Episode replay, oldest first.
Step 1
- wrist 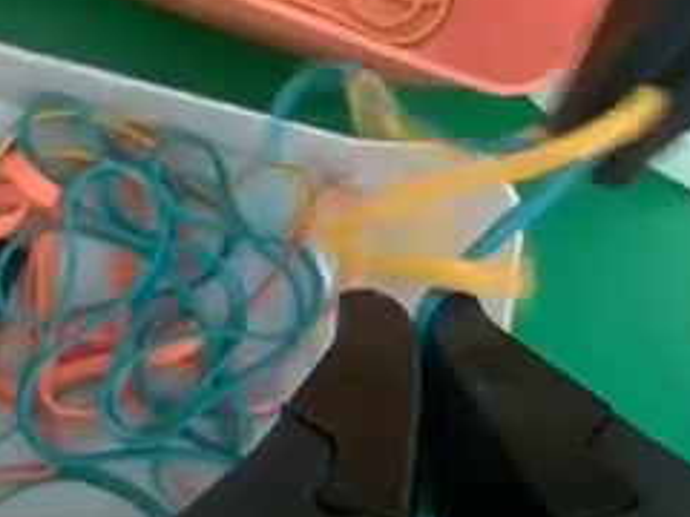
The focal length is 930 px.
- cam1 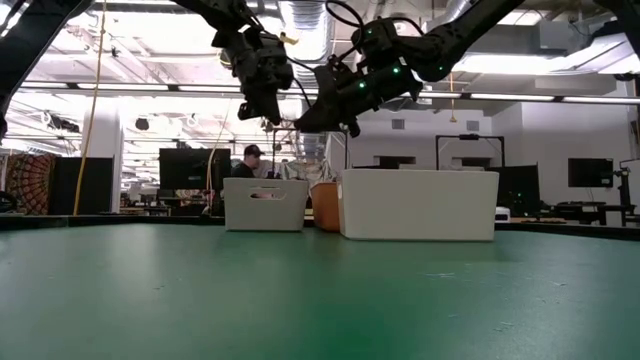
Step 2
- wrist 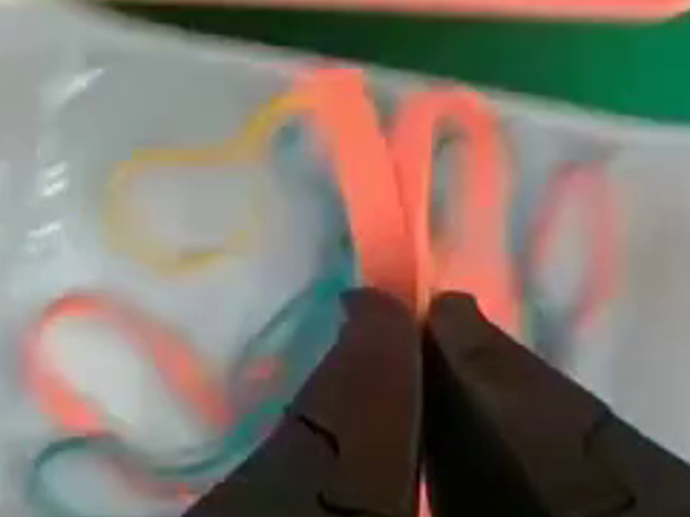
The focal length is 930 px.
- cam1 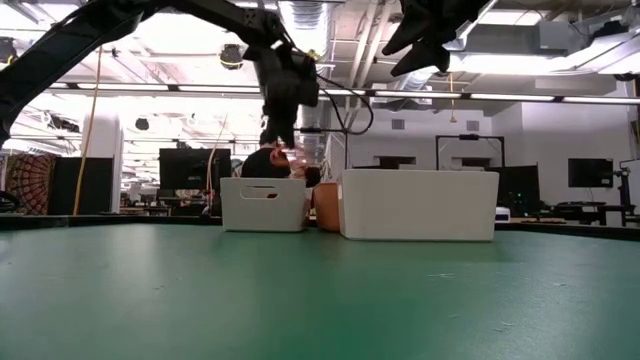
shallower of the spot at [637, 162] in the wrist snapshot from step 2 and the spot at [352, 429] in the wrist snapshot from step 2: spot at [352, 429] in the wrist snapshot from step 2
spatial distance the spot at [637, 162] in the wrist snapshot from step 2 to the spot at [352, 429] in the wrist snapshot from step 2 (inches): 7.6
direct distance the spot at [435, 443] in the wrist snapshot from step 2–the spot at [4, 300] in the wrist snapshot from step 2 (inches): 6.9
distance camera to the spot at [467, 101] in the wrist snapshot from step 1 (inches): 13.3
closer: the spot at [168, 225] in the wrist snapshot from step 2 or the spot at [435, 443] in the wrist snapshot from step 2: spot at [435, 443] in the wrist snapshot from step 2
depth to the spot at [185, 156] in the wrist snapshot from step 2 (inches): 9.2
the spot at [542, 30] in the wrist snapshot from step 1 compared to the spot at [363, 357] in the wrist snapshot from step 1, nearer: spot at [363, 357] in the wrist snapshot from step 1
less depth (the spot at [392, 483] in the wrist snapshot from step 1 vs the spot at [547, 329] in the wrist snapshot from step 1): spot at [392, 483] in the wrist snapshot from step 1
